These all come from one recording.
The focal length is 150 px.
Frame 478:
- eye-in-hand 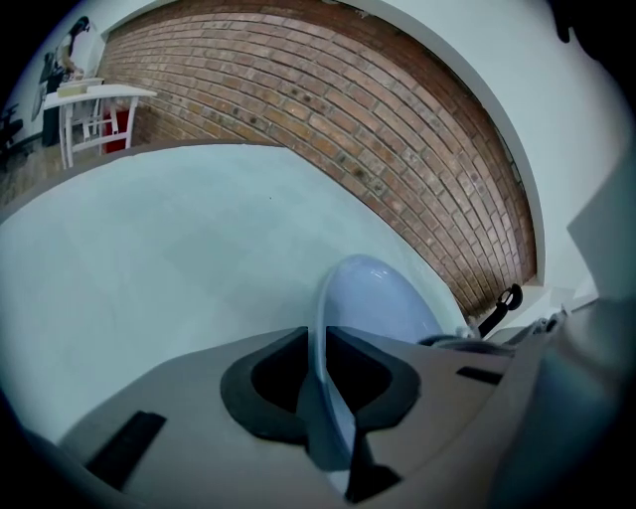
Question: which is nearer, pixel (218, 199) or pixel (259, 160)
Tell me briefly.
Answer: Should be pixel (218, 199).

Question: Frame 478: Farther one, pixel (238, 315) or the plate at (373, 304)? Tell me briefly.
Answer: It's the plate at (373, 304).

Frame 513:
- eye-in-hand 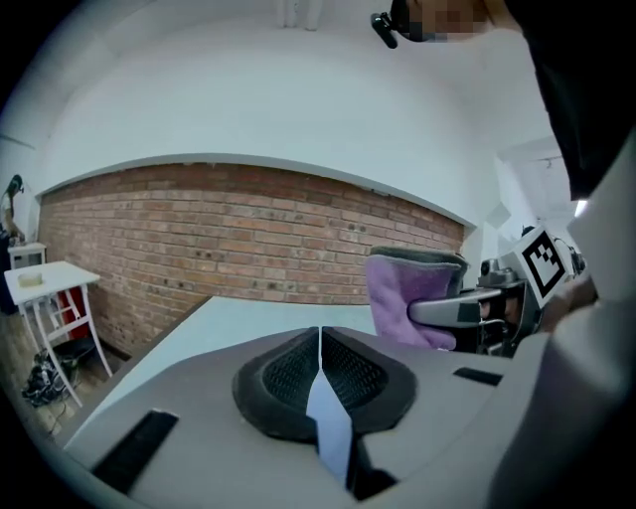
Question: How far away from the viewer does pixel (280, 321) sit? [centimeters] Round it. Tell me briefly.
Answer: Roughly 56 cm from the viewpoint.

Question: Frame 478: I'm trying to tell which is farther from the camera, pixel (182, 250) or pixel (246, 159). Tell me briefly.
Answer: That would be pixel (246, 159).

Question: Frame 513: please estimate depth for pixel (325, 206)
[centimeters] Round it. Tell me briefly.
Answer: Approximately 77 cm.

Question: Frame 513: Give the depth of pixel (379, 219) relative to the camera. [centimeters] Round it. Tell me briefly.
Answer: 85 cm or so.

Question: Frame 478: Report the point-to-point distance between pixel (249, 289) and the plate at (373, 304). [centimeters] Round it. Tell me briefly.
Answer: I'd say 14 cm.

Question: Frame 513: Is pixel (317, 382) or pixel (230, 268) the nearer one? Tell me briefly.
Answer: Pixel (317, 382) sits closer.

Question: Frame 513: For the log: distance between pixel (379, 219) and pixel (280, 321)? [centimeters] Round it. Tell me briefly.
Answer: Roughly 77 cm in a straight line.

